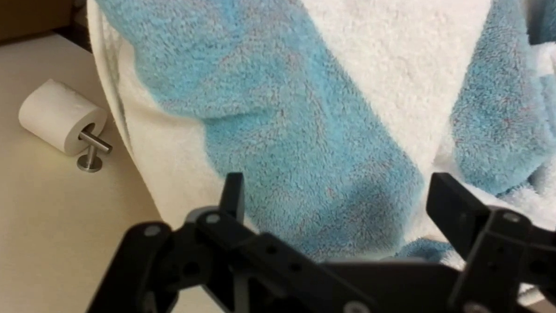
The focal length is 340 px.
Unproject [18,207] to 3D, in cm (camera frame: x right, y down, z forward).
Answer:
(-46.7, 9.2, 61.2)

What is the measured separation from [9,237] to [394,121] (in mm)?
661

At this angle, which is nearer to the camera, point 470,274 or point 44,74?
point 470,274

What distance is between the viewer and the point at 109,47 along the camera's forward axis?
271 mm

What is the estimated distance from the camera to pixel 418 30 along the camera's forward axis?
0.605 feet

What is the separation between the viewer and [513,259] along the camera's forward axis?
0.09 metres

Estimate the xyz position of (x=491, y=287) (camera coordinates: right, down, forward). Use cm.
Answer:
(4.7, 2.9, 7.6)

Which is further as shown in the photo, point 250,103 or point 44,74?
point 44,74

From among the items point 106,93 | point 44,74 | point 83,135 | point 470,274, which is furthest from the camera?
point 44,74

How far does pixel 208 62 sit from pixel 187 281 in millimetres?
108

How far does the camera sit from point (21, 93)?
79.1 centimetres

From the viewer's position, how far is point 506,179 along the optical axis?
0.757ft

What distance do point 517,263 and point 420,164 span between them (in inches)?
4.83

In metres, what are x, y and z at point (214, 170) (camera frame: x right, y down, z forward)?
(-0.038, 0.008, 0.203)

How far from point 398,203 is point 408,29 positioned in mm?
99

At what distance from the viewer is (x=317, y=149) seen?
0.19 m

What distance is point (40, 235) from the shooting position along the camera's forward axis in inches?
23.57

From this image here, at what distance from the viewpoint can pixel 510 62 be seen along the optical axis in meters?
0.21

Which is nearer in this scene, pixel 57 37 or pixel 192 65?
pixel 192 65

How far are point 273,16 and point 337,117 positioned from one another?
0.06 m

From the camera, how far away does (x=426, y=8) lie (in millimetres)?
183

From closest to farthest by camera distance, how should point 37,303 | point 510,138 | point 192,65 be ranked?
point 192,65
point 510,138
point 37,303

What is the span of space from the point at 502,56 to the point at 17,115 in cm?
88.7
